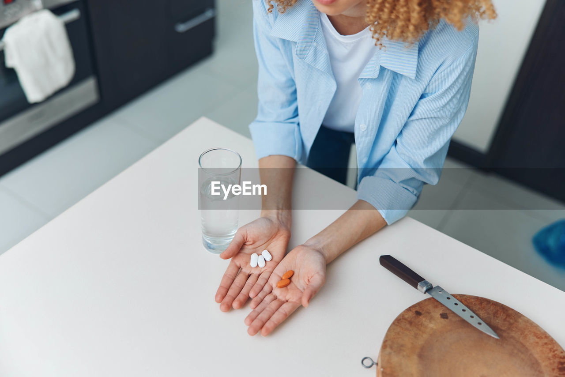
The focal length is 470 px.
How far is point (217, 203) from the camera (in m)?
0.88
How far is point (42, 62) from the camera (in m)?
1.86
